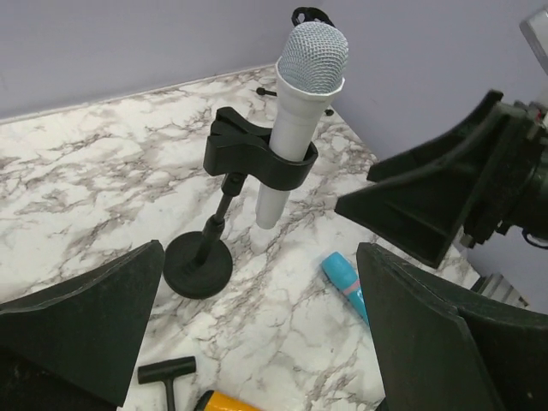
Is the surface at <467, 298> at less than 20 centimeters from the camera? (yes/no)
Yes.
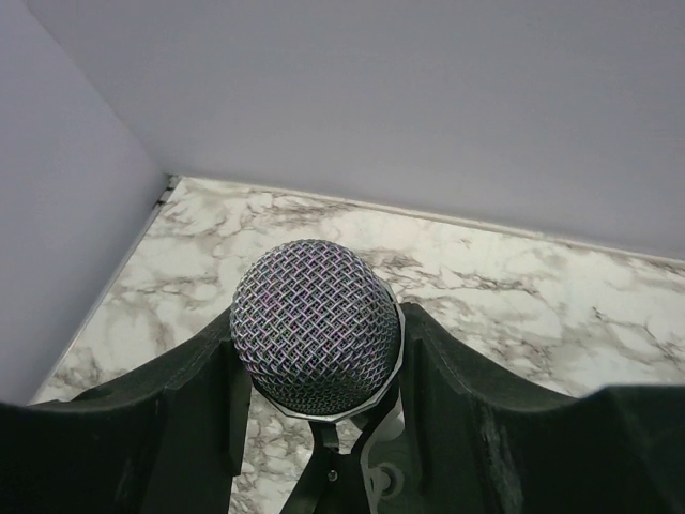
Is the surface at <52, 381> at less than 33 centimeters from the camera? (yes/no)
No.
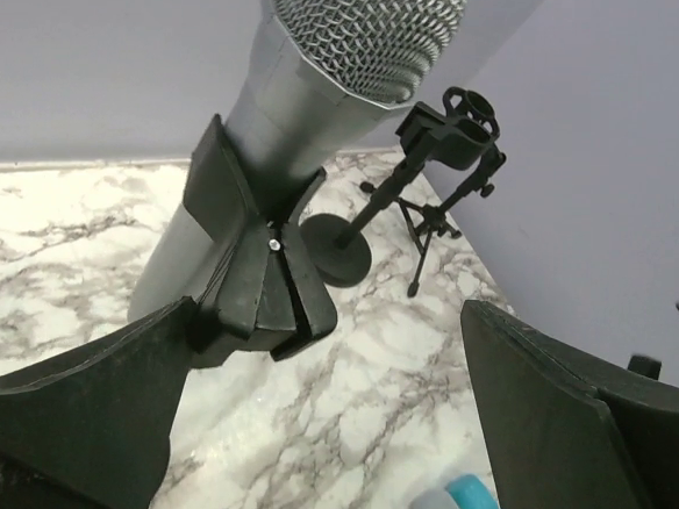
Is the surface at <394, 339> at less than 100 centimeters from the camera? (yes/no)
Yes.
